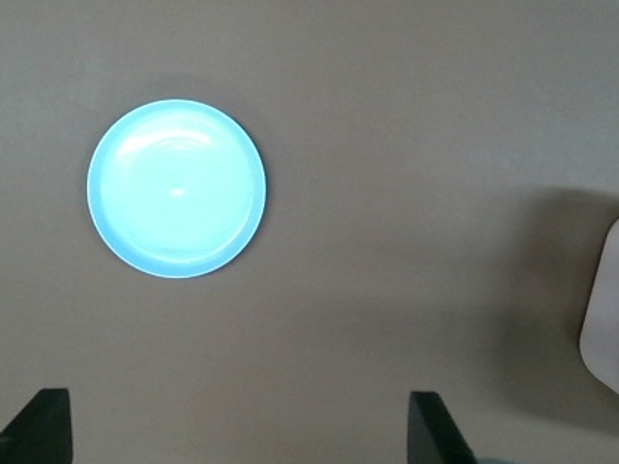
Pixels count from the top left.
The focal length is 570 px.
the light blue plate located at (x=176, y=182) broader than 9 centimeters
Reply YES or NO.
YES
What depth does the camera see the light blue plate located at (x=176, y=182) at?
Around 60.7 centimeters
